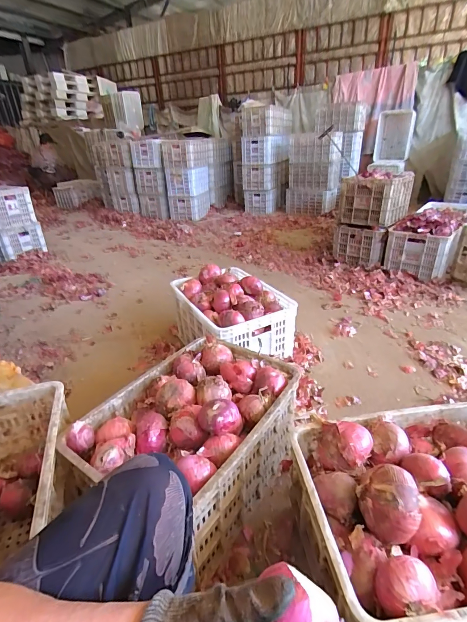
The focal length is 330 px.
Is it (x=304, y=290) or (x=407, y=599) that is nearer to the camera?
(x=407, y=599)

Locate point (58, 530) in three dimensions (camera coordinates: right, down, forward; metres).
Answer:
(-0.198, 0.250, 0.371)

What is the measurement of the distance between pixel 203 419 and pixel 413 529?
41.5cm

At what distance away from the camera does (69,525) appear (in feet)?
1.22

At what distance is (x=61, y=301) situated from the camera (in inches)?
78.41

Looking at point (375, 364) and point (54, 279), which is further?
point (54, 279)

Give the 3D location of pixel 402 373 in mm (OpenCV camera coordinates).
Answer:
(662, 244, 1280)

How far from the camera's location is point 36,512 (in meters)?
0.56

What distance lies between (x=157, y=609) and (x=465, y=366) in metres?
1.39

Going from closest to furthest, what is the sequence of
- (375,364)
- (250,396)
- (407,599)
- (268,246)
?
(407,599)
(250,396)
(375,364)
(268,246)

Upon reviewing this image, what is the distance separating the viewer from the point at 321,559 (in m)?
0.56

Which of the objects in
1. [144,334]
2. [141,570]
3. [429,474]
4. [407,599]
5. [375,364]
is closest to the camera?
[141,570]

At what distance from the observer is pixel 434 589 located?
1.488 feet

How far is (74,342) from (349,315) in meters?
1.36

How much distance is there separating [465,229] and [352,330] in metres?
1.06

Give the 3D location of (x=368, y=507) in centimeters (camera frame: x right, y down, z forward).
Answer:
(23.4, 34.1, 56.8)

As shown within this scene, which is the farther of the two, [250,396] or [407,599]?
[250,396]

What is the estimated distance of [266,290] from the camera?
1.35m

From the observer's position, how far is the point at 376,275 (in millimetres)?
2069

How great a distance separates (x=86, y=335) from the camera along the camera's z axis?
160.6 cm

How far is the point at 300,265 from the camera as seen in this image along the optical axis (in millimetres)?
2344

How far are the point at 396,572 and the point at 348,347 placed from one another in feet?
3.47

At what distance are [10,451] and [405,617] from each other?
0.94 metres
